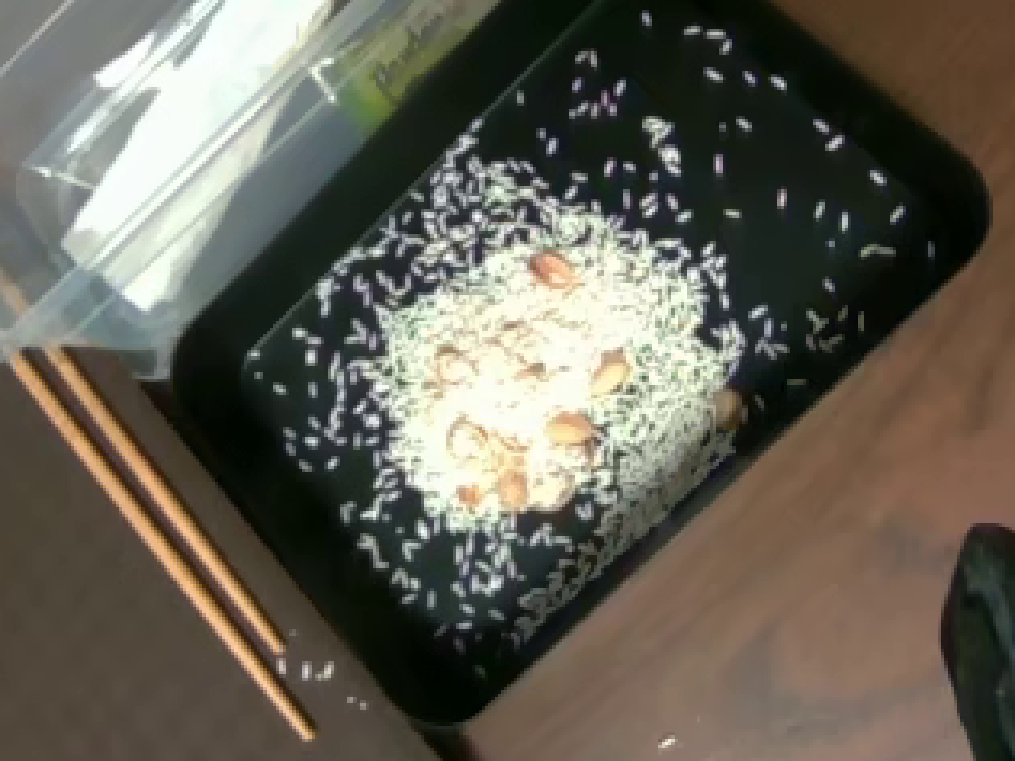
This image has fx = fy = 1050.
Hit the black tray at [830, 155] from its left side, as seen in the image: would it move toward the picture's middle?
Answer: no
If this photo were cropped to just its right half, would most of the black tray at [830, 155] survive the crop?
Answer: yes
